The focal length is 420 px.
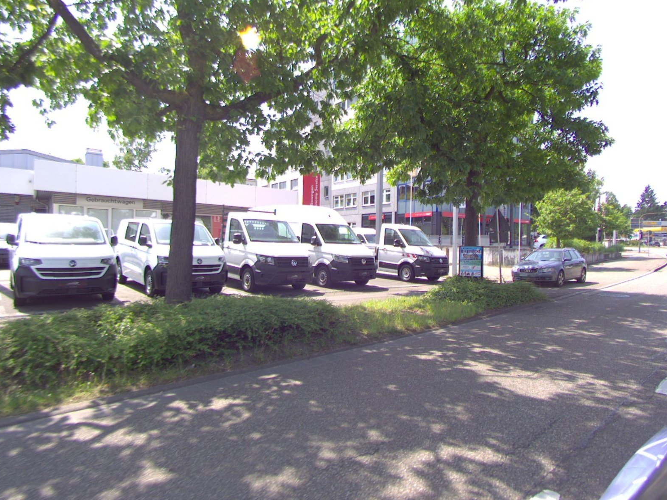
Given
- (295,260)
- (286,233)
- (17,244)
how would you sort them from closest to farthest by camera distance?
(17,244) < (295,260) < (286,233)

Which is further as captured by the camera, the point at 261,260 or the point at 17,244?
the point at 261,260

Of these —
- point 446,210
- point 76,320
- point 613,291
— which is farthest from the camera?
point 446,210

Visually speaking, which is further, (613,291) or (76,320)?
(613,291)

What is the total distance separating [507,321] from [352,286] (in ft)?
20.2

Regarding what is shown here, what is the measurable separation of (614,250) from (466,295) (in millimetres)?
37457

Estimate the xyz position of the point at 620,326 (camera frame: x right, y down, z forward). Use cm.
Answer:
(542, 140, 823)

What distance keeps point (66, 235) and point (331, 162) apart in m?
6.50

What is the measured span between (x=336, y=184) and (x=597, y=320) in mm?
48468

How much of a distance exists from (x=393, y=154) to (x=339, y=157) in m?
1.20

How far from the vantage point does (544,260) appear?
653 inches

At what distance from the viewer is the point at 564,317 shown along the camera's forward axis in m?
9.48

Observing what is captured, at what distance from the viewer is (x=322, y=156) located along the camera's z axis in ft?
31.8

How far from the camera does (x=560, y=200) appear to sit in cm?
2788

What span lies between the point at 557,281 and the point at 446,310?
888 cm

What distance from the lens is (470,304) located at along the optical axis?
10020 millimetres

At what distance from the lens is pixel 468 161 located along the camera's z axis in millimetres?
11449

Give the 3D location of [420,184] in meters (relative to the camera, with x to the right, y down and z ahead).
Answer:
(2.25, -1.63, 11.02)

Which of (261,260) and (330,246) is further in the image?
(330,246)

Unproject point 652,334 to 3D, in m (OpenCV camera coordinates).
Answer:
(5.57, 1.41, 7.64)

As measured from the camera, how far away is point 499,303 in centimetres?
1039

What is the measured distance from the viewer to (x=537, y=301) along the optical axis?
38.3 feet

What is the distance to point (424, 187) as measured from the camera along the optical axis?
11.4 metres
